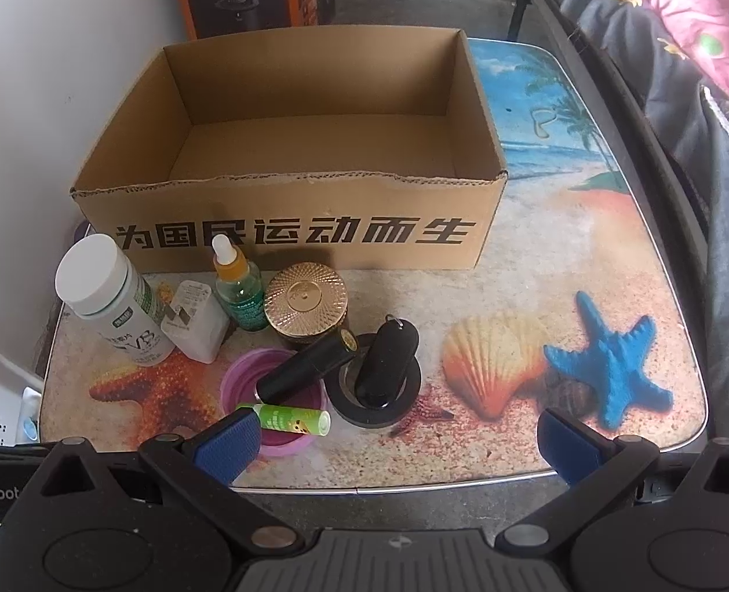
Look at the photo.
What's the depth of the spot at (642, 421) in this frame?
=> 10.3 in
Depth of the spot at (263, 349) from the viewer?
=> 11.4 in
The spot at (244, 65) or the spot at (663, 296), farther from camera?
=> the spot at (244, 65)
